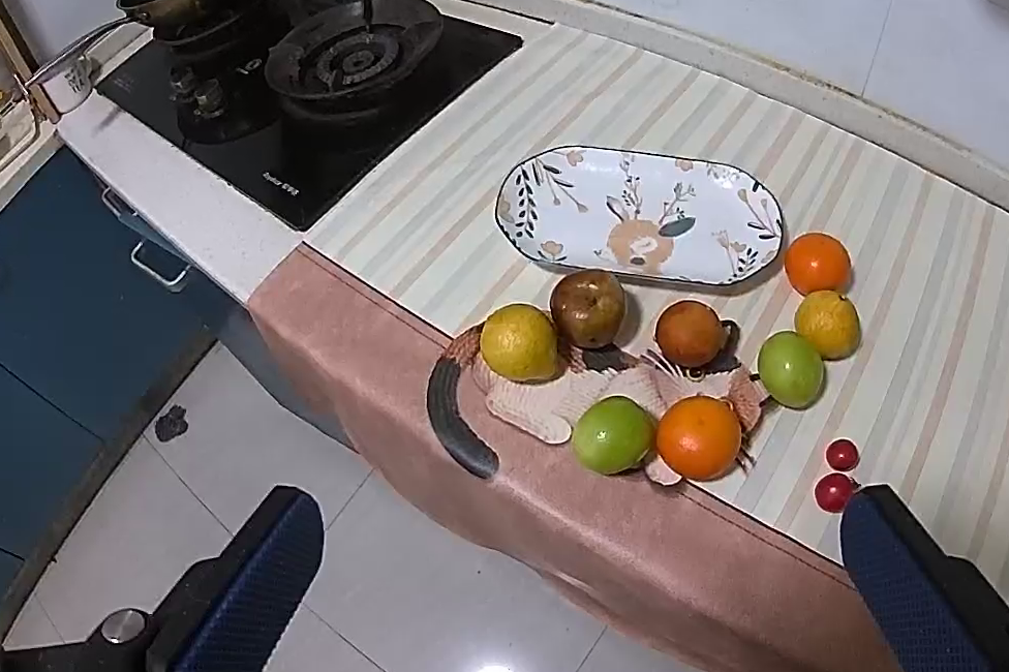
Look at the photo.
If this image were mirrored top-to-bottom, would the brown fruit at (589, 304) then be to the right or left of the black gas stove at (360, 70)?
Right.
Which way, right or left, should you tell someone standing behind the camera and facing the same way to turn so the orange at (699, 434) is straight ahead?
Right.
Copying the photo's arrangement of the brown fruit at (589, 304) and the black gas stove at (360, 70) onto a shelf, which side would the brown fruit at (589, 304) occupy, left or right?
Right.
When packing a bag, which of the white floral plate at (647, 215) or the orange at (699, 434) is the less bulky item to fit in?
The orange.
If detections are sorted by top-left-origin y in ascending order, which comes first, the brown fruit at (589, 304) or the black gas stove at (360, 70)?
The black gas stove.
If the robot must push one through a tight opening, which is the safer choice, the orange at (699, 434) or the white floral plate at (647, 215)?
The orange.
